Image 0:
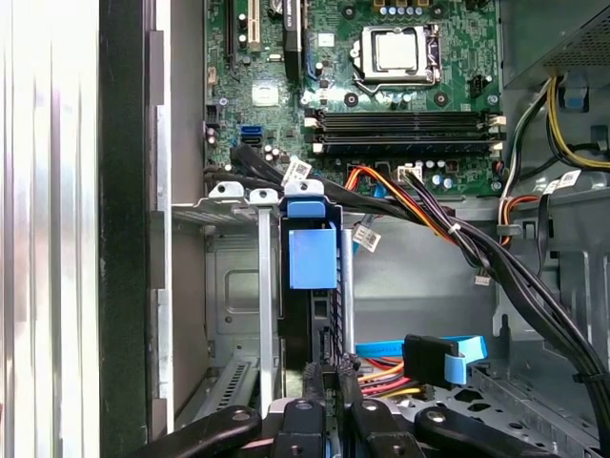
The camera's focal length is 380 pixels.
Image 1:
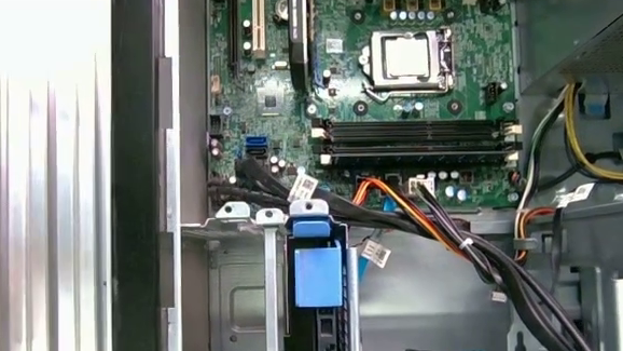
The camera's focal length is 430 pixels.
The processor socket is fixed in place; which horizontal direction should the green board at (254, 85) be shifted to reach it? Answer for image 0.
Right.
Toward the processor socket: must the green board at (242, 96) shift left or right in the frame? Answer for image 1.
Right.
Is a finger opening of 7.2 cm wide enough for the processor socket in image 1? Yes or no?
Yes.
